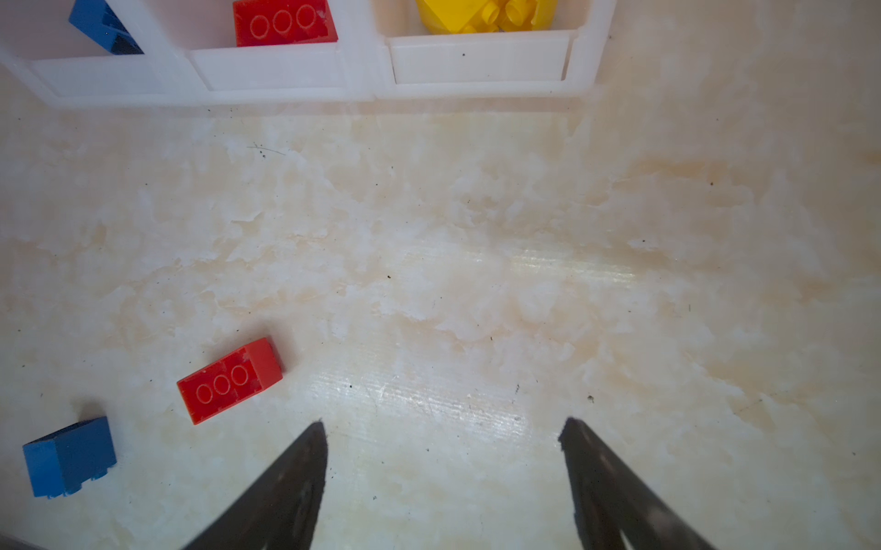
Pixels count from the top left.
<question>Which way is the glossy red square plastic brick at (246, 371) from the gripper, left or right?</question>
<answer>left</answer>
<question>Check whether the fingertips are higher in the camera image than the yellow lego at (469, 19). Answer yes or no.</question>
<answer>no</answer>
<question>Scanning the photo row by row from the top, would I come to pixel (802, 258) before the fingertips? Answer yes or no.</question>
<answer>yes</answer>
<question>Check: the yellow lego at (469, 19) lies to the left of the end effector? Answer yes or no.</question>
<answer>no</answer>
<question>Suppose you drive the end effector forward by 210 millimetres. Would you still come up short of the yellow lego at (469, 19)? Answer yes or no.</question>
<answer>no</answer>
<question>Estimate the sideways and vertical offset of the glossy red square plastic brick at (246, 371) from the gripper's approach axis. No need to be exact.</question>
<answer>left 13 centimetres, then down 7 centimetres</answer>
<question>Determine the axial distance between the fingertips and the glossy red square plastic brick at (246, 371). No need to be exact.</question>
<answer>10 centimetres</answer>
